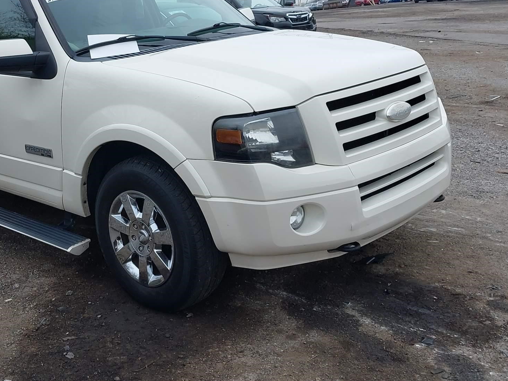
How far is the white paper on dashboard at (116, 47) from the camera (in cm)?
422.7
